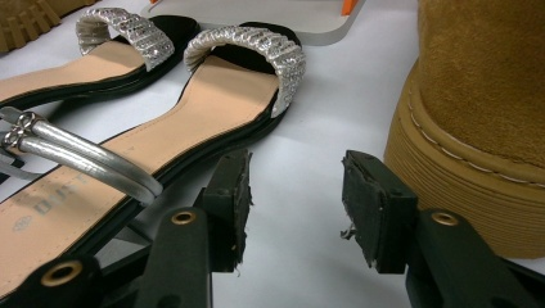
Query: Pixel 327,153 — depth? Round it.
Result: Pixel 327,153 sits about 0.17 metres away.
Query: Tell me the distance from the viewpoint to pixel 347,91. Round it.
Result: I'd say 0.20 metres.
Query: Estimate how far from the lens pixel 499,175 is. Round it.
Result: Approximately 0.09 metres.
